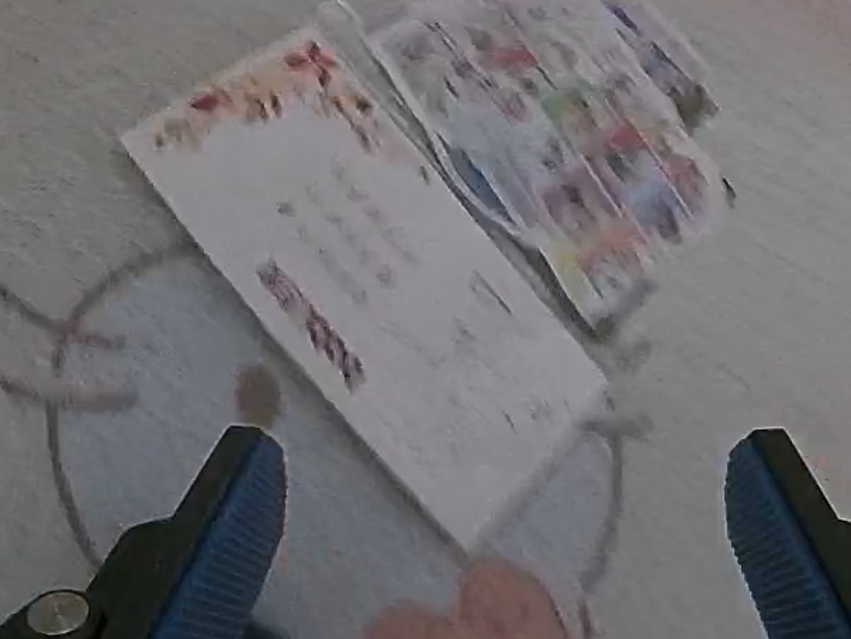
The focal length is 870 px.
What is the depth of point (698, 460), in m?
0.20
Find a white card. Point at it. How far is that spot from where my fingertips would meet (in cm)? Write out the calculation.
Where the fingertips would meet: at (522, 449), depth ≈ 13.1 cm
White card: at (282, 165), depth ≈ 17.0 cm
Ahead = object depth - fingertip depth = 17.0 - 13.1 = 3.9 cm
Right of the fingertips ≈ -4.9 cm
Down from the fingertips ≈ -4.7 cm
Straight-line distance = √(ahead² + right² + down²) = √(3.9² + (-4.9)² + (-4.7)²) = 7.8 cm
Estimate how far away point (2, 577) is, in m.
0.12
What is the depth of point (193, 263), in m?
0.16
